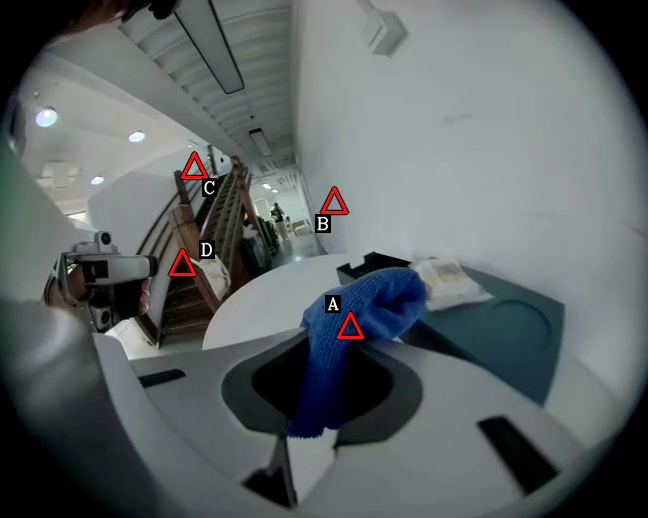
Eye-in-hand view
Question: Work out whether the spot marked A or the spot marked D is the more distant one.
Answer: The spot marked D.

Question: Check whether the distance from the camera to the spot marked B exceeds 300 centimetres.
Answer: No.

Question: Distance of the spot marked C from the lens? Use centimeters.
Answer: 302 centimetres.

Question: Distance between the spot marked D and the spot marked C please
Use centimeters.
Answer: 291 centimetres.

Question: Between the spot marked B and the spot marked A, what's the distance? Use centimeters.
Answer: 119 centimetres.

